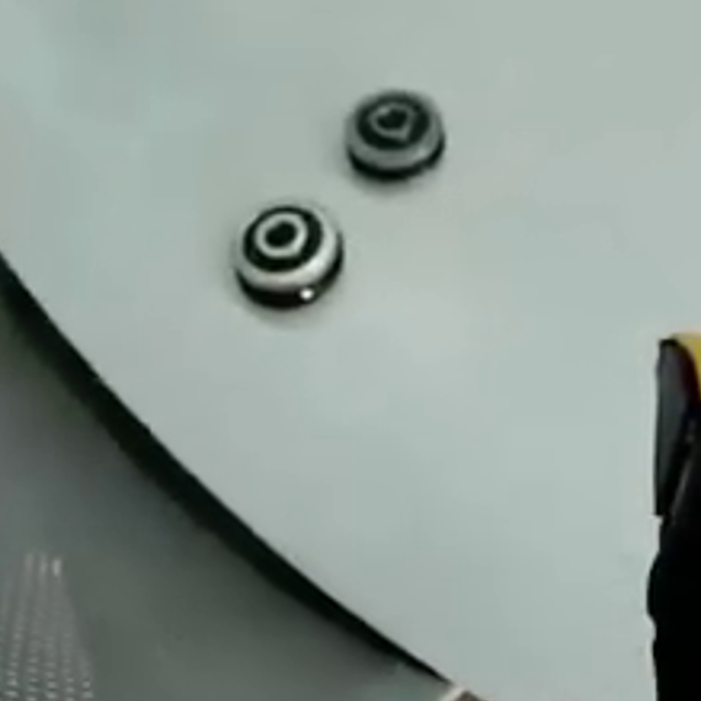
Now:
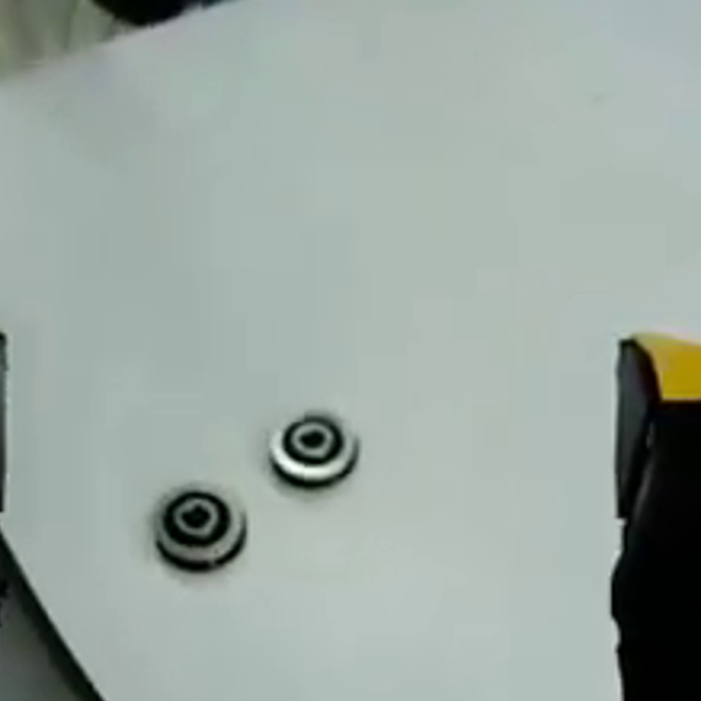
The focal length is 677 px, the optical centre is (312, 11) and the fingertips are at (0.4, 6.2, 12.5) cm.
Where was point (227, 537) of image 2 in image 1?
[320, 254]
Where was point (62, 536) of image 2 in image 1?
[128, 298]
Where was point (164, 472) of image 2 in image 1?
[232, 198]
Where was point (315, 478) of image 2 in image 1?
[401, 167]
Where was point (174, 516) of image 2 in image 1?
[255, 239]
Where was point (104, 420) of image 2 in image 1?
[151, 164]
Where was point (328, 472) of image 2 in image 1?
[415, 157]
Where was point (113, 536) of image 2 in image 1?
[188, 275]
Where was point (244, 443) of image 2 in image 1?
[314, 144]
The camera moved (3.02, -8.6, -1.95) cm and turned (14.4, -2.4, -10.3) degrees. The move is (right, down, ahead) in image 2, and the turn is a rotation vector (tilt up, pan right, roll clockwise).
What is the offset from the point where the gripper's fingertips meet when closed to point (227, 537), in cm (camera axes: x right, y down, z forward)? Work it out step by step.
Same point in image 1: (320, 254)
Lens distortion: too large to triangulate
Depth ≈ 23.0 cm
Right of the camera ≈ -3.7 cm
Down from the camera ≈ 23.1 cm
Offset = (right, down, depth) - fingertips = (-3.7, 23.1, 23.0) - (0.4, 6.2, 12.5) = (-4.1, 16.9, 10.5) cm
Between the fingers? no
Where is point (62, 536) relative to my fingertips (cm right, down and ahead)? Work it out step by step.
Same point in image 1: (128, 298)
Lens distortion: too large to triangulate
Depth ≈ 23.5 cm
Right of the camera ≈ -11.9 cm
Down from the camera ≈ 25.1 cm
Offset = (right, down, depth) - fingertips = (-11.9, 25.1, 23.5) - (0.4, 6.2, 12.5) = (-12.3, 18.9, 11.0) cm
Between the fingers? no
